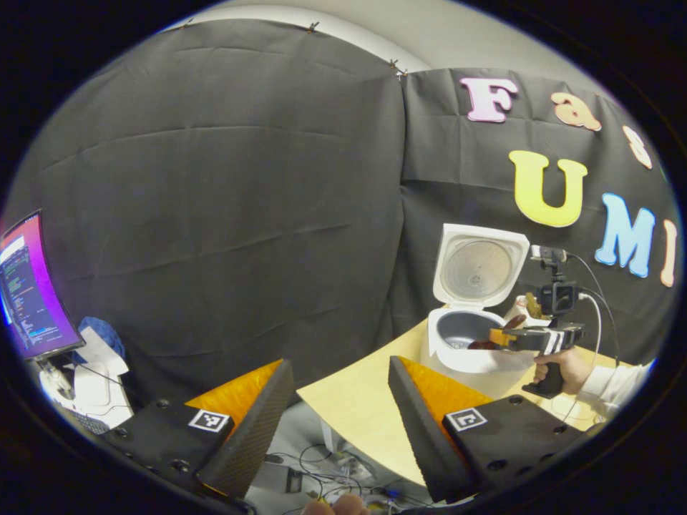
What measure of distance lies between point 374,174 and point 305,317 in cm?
78.2

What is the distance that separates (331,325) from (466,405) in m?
1.001

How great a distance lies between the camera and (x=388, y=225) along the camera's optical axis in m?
1.116

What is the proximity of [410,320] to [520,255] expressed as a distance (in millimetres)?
864

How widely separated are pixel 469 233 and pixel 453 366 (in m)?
0.379

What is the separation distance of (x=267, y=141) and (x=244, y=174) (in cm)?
15.5

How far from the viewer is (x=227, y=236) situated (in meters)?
0.633

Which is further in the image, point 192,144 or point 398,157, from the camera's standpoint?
point 398,157

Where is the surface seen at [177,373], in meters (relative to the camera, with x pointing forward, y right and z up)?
(0.565, -0.610, -0.483)

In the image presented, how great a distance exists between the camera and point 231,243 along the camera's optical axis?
64.6 cm

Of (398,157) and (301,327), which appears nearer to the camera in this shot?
(301,327)

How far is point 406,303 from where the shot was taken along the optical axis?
1254 millimetres

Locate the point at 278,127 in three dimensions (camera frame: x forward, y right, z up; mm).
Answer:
(633, -221, 502)

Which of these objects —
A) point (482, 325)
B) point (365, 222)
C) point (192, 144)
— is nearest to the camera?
point (192, 144)

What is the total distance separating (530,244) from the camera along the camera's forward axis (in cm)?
72.7

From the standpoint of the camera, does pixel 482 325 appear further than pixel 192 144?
Yes

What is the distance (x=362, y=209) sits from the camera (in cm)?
97.9

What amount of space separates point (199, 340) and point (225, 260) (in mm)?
339

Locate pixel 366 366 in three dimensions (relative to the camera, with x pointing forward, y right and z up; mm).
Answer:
(603, 70, -368)

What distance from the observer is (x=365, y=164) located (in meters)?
0.925

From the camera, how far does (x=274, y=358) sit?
2.795 ft

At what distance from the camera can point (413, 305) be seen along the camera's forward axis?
121.7 cm

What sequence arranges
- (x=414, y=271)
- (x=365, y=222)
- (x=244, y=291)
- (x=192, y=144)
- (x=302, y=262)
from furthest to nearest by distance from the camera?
(x=414, y=271) → (x=365, y=222) → (x=302, y=262) → (x=244, y=291) → (x=192, y=144)
